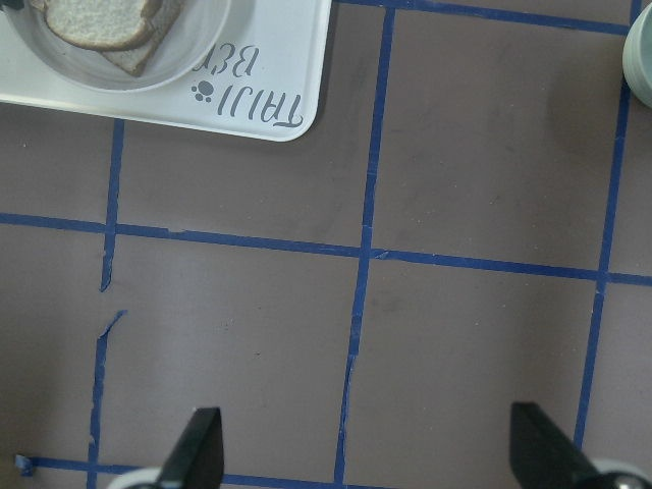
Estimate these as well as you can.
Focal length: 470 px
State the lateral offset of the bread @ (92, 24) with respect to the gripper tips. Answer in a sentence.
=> Measured sideways from the fingers, the position of the bread @ (92, 24) is 0.216 m left.
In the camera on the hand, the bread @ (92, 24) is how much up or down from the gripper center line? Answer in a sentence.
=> The gripper-frame vertical offset from the gripper line to the bread @ (92, 24) comes out to 0.218 m up.
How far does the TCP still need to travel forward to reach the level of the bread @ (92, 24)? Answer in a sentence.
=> In the gripper's forward direction, the gap from the tips to the bread @ (92, 24) measures 0.271 m.
